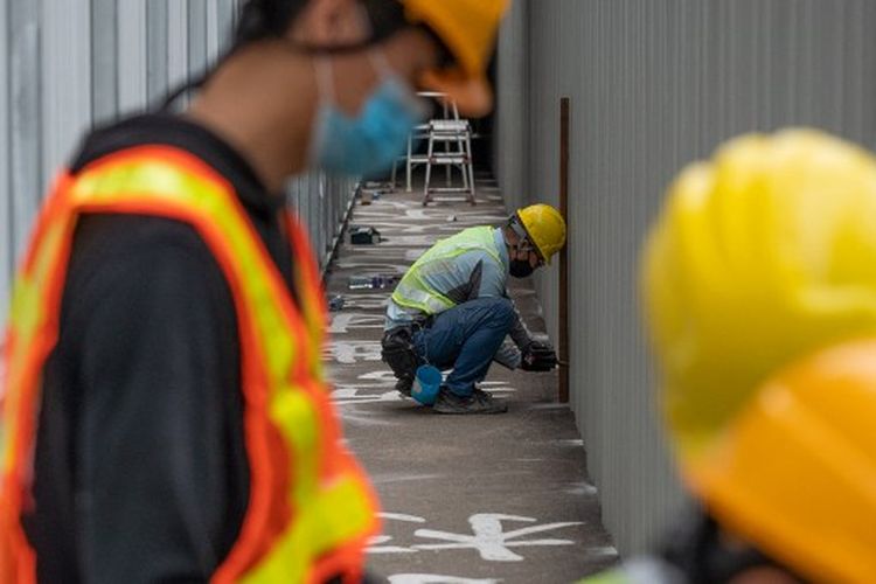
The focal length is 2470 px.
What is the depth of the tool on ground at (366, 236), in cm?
2529.7
